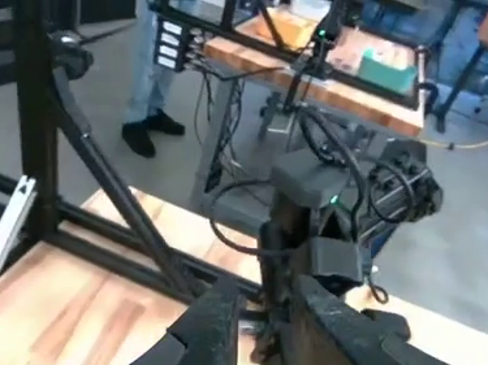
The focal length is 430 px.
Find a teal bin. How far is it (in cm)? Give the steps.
Location: (396, 78)
Endpoints: (360, 61), (412, 82)
Apparent size = √((412 - 360)² + (82 - 61)²) = 56 px
Physical size ≈ 19.7 cm
Depth = focal length · physical size / apparent size = 430 · 19.7 / 56 = 151.3 cm
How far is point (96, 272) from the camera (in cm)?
59.0
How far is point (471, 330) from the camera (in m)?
0.683
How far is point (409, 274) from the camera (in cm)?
206.8
